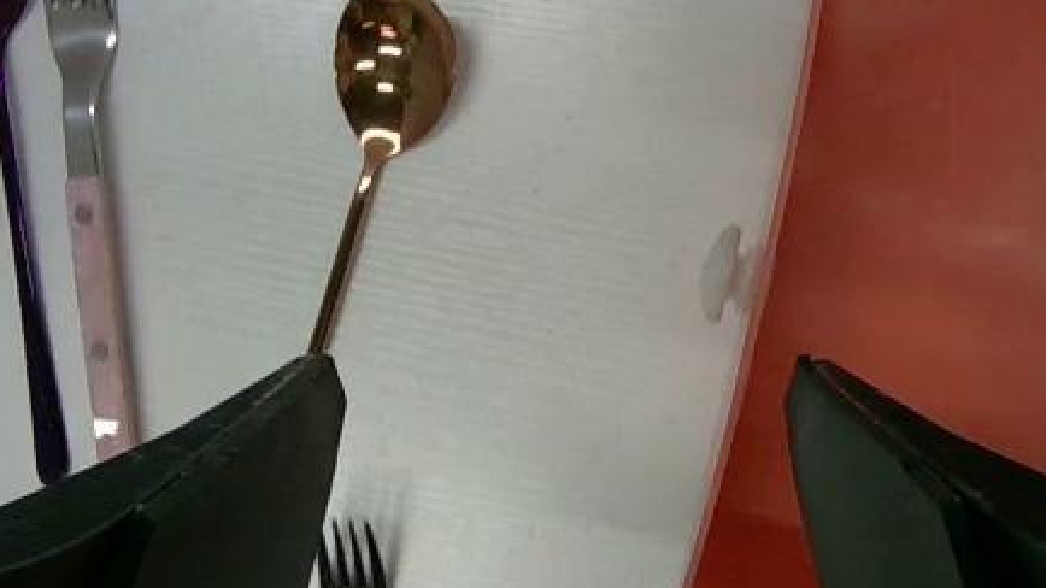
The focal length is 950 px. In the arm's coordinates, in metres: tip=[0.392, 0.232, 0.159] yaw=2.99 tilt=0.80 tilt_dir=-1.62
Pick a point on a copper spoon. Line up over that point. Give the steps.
Copper spoon: pixel (398, 46)
Where the gripper would land: (616, 280)
Gap right in the image ≈ -0.061 m
Gap up in the image ≈ 0.071 m
Image right, in the arm's axes = (cos(yaw), sin(yaw)) = (cos(2.99), sin(2.99)) = (-0.989, 0.151)
Image up, in the arm's axes = (-sin(yaw), cos(yaw)) = (-0.151, -0.989)
Move = gap right × image right + gap up × image up = -0.061 × (-0.989, 0.151) + 0.071 × (-0.151, -0.989) = (0.050, -0.079) m
Target = tip + move = (0.392, 0.232) + (0.050, -0.079) = (0.442, 0.153) m
Length of the move = √(0.050² + (-0.079)²) = 0.093 m
Lined up before the move (within 0.02 m)? 0.093 ≥ 0.02, so no
